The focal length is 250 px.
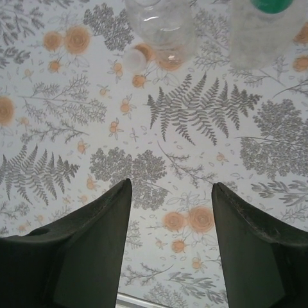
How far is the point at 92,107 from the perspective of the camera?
39.2 cm

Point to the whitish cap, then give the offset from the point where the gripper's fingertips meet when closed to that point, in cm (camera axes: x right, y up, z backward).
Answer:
(135, 57), offset (-3.6, 15.6, -21.4)

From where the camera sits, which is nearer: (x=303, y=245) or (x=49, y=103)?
(x=303, y=245)

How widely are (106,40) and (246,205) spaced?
352mm

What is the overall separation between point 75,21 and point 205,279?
0.43 metres

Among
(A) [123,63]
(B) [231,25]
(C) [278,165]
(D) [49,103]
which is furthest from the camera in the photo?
(D) [49,103]

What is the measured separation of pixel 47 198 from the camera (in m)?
0.43

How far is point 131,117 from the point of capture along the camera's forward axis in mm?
377

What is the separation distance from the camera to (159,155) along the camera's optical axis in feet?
1.22

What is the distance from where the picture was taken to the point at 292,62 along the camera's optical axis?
0.31 meters

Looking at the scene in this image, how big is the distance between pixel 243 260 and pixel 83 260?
0.162 ft

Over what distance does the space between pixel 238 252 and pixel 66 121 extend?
0.37m

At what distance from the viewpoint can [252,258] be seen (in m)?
0.07

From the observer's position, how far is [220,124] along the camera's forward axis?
344 mm

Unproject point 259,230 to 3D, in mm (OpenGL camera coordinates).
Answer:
(32, -23, -75)

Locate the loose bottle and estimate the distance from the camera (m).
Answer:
[160,26], 0.244 m

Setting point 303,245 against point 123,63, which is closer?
point 303,245

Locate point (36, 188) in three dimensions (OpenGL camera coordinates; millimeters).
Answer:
(-193, -57, -431)

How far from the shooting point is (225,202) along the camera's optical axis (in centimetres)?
10.6
